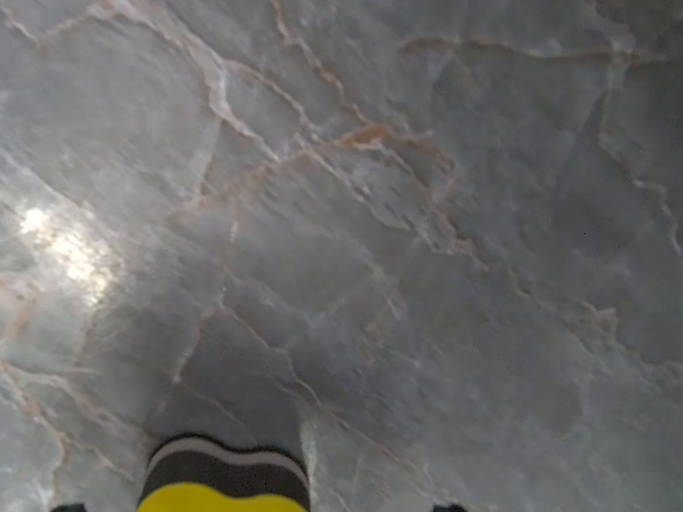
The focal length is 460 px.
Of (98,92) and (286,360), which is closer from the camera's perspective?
(98,92)

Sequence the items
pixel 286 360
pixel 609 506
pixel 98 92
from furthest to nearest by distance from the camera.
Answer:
1. pixel 609 506
2. pixel 286 360
3. pixel 98 92

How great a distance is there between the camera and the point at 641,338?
0.12m

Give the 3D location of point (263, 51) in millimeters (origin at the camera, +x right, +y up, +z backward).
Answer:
(-16, 37, -91)

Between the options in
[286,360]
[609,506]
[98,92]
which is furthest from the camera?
[609,506]

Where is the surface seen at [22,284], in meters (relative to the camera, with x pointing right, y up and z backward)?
(-0.069, -0.006, -0.089)

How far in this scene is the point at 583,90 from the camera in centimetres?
10.7

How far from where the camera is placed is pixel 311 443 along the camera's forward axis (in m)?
0.11

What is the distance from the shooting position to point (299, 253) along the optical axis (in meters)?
0.10

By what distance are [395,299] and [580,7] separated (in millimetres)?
64

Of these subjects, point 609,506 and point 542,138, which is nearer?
point 542,138

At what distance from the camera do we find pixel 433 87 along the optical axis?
0.10 metres

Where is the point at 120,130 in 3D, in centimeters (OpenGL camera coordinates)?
(-4.5, 2.4, -8.8)

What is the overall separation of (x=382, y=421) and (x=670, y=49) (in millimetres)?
94

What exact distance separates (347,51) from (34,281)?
0.08 meters

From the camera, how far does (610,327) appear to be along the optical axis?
0.12 m

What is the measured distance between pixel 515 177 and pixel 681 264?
4.5cm

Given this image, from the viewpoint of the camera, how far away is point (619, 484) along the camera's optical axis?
132 mm

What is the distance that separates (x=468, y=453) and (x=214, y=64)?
0.10 metres

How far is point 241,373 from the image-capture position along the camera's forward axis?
10.4 centimetres

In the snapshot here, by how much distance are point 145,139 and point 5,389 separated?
63 millimetres

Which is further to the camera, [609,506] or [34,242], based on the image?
[609,506]

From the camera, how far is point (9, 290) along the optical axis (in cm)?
8.9
